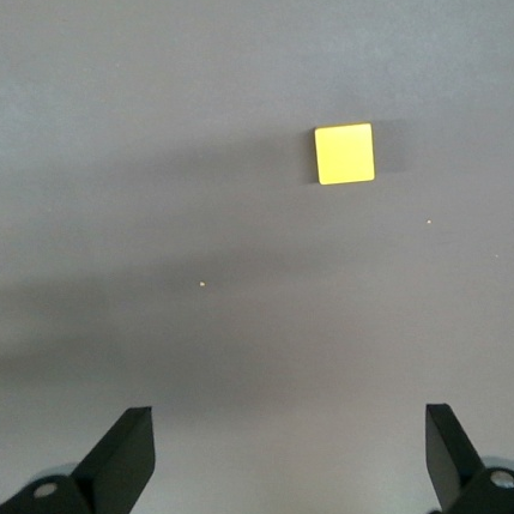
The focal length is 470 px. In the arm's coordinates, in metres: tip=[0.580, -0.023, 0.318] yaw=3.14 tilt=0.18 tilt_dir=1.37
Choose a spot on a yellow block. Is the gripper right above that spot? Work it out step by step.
Yellow block: at (345, 146)
Where the gripper would land: (316, 213)
Error right in the image ≈ 0.028 m
Error up in the image ≈ 0.071 m
Image right, in the arm's axes = (cos(yaw), sin(yaw)) = (cos(3.14), sin(3.14)) = (-1.000, 0.002)
Image up, in the arm's axes = (-sin(yaw), cos(yaw)) = (-0.002, -1.000)
Move = error right × image right + error up × image up = 0.028 × (-1.000, 0.002) + 0.071 × (-0.002, -1.000) = (-0.028, -0.071) m
Target = tip + move = (0.580, -0.023) + (-0.028, -0.071) = (0.552, -0.094) m
Distance to move = √((-0.028)² + (-0.071)²) = 0.076 m
Lined up (within 0.02 m)? 0.076 ≥ 0.02, so no
